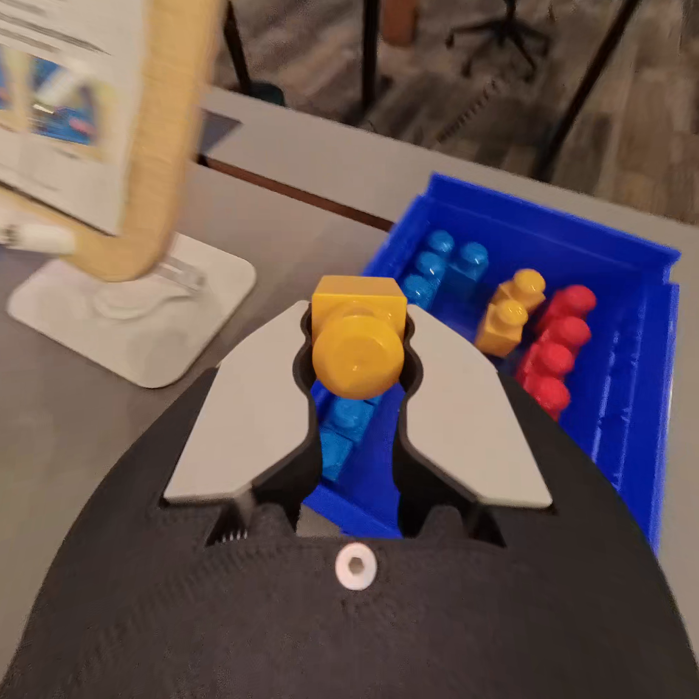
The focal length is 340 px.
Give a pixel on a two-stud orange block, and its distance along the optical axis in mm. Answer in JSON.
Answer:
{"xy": [511, 312], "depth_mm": 291}

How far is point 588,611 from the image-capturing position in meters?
0.05

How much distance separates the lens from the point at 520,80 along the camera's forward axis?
1.99m

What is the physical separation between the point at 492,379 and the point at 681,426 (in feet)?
1.11

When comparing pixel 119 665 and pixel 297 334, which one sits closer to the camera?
pixel 119 665

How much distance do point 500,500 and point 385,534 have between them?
0.19 metres

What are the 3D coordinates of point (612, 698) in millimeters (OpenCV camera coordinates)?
(30, 40, 42)

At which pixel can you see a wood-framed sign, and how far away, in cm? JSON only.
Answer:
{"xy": [81, 65], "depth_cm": 16.0}

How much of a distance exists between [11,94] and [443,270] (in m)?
0.33

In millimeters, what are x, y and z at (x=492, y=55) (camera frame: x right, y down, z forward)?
(950, -1962, 2120)

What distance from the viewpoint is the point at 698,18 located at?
2.33 meters

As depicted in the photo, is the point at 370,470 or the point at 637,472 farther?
the point at 370,470

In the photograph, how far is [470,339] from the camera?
0.34 m

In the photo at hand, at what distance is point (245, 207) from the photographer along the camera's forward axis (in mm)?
435

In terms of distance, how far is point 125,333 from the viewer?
1.157 feet

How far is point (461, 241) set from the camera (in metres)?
0.35

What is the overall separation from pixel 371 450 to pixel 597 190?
1.91m

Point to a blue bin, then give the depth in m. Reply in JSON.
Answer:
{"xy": [610, 360], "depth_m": 0.277}

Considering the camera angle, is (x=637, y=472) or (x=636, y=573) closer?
(x=636, y=573)

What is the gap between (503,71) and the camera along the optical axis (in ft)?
6.68
